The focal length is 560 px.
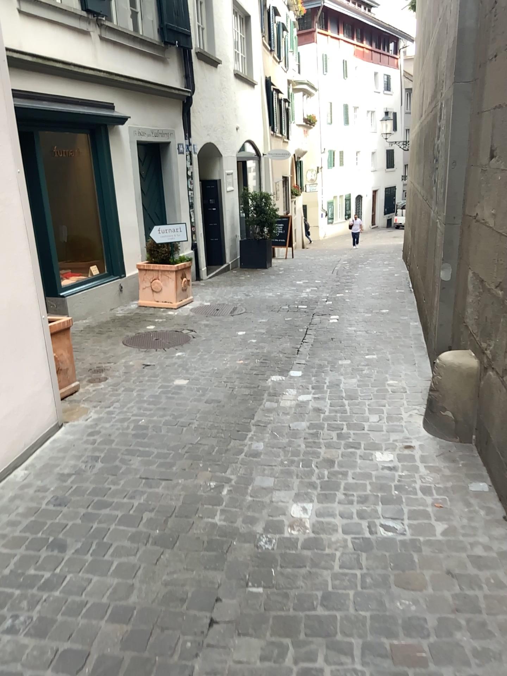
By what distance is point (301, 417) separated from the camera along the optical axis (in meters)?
3.64

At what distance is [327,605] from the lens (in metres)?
2.01

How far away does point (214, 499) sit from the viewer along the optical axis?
2.72m

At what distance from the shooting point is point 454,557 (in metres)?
2.20

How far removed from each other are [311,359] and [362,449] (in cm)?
172

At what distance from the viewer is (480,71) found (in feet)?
10.7

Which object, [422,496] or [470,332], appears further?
[470,332]

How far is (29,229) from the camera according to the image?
3146 mm

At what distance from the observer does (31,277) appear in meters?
3.10

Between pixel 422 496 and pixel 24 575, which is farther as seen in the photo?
pixel 422 496

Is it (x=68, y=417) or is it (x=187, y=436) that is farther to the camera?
(x=68, y=417)

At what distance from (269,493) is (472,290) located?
1.81m

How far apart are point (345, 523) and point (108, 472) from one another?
1282 mm

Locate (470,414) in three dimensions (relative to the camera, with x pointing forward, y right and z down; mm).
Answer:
(3135, 1214, 469)

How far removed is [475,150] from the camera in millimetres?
3352

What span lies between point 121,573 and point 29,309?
5.17ft

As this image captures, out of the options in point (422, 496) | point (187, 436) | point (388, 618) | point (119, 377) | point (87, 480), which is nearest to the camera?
point (388, 618)

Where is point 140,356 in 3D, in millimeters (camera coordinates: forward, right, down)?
(4980, -996, 230)

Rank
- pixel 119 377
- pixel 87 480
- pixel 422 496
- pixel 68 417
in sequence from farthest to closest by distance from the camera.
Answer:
1. pixel 119 377
2. pixel 68 417
3. pixel 87 480
4. pixel 422 496

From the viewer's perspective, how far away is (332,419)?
357 centimetres

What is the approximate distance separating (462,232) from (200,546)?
2498 millimetres

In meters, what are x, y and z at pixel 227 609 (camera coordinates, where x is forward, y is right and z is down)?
(2.00, -0.09, 1.00)

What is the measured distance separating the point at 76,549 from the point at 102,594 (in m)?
0.32
